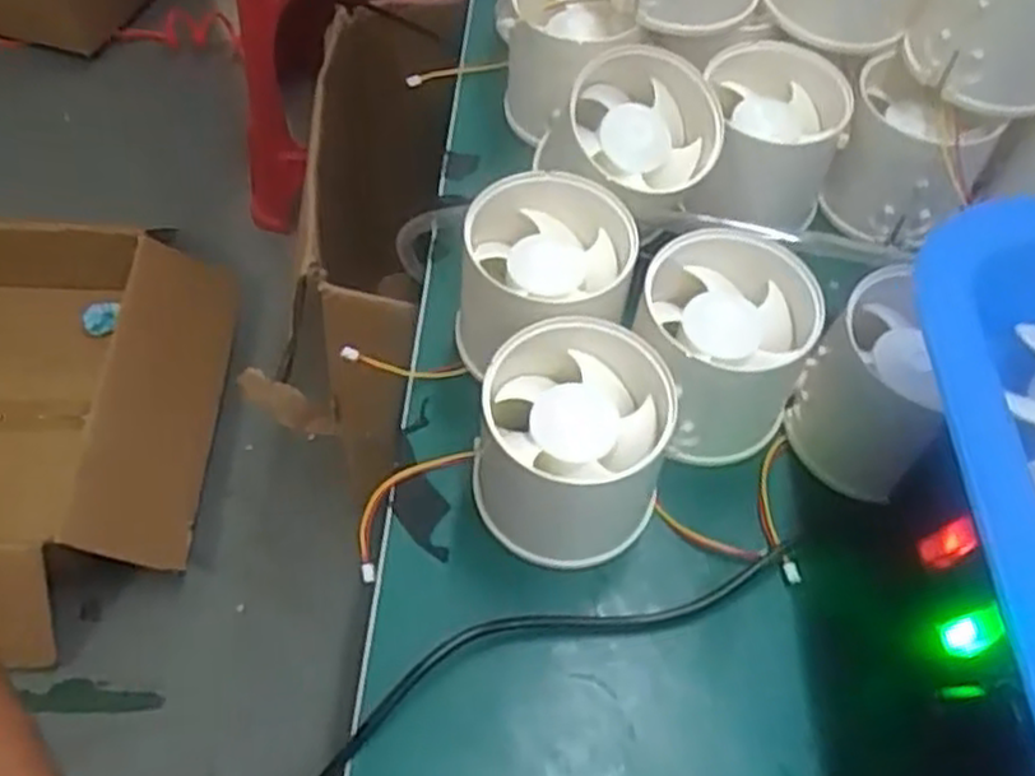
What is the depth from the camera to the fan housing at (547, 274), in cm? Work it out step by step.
Opposite edges: (483, 190), (483, 376)
Physical size parallel to the image plane ≈ 5.9 cm
Apparent size = 376 - 190 = 186 px
Focal length ≈ 910 px
Distance = focal length · physical size / apparent size = 910 · 5.9 / 186 = 28.9 cm
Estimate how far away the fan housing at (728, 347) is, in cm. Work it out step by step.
Opposite edges: (728, 228), (728, 465)
Physical size parallel to the image plane ≈ 7.3 cm
Apparent size = 465 - 228 = 237 px
Distance = focal length · physical size / apparent size = 910 · 7.3 / 237 = 28.0 cm
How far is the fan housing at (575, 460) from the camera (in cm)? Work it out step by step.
Opposite edges: (573, 318), (573, 570)
Physical size parallel to the image plane ≈ 7.2 cm
Apparent size = 570 - 318 = 252 px
Distance = focal length · physical size / apparent size = 910 · 7.2 / 252 = 26.0 cm
